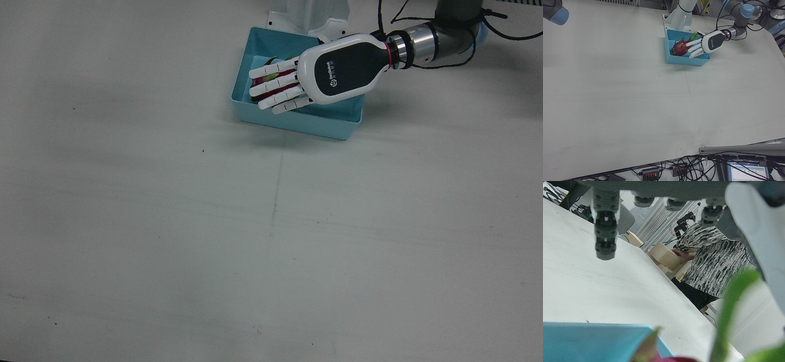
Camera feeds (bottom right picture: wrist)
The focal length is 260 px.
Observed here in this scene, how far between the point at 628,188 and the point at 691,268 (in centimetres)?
131.4

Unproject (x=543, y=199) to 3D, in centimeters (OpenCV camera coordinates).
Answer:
(-38.9, -23.4, 81.2)

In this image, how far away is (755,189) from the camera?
0.073m

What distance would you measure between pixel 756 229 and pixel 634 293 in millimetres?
713

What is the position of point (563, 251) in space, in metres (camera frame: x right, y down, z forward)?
(-0.241, -0.048, 0.611)

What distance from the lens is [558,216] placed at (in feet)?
2.586

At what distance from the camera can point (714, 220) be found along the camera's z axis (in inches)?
6.95

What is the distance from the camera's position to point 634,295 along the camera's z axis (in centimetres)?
75.8

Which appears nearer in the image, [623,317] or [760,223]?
[760,223]

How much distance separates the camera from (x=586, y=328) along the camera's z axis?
9.14 inches

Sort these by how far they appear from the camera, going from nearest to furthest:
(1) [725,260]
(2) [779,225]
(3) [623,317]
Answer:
1. (2) [779,225]
2. (3) [623,317]
3. (1) [725,260]

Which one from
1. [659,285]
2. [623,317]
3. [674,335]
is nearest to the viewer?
[623,317]

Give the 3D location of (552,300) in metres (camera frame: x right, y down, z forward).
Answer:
(-0.181, 0.047, 0.418)

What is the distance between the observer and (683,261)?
4.710 feet

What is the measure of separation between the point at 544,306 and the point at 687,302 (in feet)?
3.203

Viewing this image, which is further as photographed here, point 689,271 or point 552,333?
point 689,271

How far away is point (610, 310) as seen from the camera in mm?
558

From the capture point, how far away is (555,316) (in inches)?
15.39

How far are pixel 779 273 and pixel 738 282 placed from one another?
0.152ft

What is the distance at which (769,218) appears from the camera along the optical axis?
74 mm

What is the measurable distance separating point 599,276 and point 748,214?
617 millimetres

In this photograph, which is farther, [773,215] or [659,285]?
[659,285]

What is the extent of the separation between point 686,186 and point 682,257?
4.405 ft
